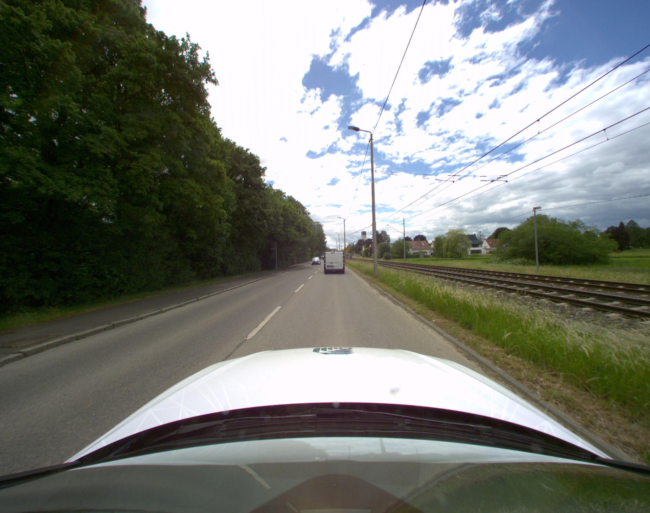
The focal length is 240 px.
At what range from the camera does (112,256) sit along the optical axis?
35.1 feet

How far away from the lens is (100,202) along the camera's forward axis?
7631 millimetres

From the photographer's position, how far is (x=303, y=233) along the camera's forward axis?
110 feet

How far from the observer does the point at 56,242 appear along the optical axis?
9201mm

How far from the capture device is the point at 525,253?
41876mm

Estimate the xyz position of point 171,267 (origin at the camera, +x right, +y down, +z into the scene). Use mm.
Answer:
(-9598, 748, 14767)

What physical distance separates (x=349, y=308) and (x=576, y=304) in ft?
21.5

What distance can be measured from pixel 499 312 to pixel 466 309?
0.75 metres

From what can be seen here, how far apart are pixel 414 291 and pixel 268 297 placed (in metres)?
5.42

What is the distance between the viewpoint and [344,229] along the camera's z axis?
153ft

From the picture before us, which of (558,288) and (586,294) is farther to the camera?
(558,288)

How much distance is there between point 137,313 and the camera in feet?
23.5

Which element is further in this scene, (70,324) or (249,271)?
(249,271)

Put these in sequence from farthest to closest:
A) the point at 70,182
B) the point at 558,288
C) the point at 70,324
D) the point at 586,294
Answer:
the point at 558,288 → the point at 586,294 → the point at 70,182 → the point at 70,324

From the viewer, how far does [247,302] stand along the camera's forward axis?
28.5 ft

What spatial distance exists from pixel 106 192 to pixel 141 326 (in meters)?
4.81

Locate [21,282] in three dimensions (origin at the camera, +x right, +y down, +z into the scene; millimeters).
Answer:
(-11005, 980, 8682)

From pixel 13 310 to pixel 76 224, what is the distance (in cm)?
464

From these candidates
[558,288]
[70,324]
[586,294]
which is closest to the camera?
[70,324]

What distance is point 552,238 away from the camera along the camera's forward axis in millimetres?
38383

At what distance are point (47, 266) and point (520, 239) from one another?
5572 centimetres

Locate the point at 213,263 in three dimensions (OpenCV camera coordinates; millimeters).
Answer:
(-9116, 622, 19128)

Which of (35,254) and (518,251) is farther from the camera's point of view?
(518,251)
